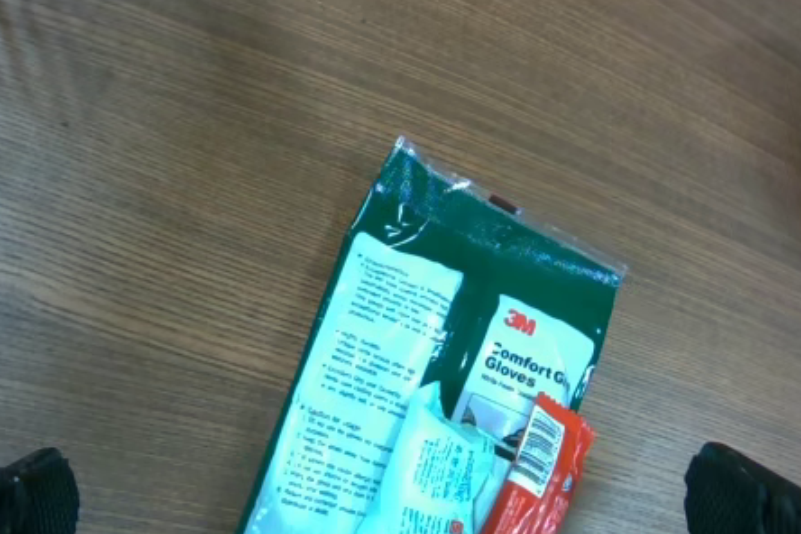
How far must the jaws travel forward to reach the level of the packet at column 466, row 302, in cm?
15.9 cm

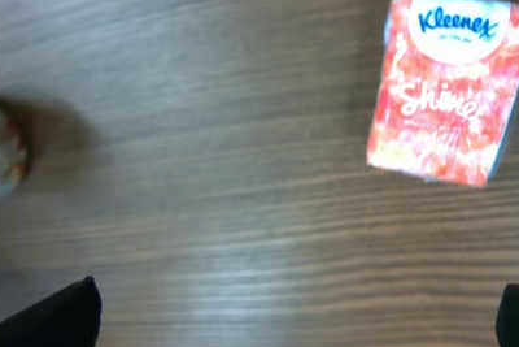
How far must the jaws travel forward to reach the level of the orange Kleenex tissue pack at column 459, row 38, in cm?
9.2 cm

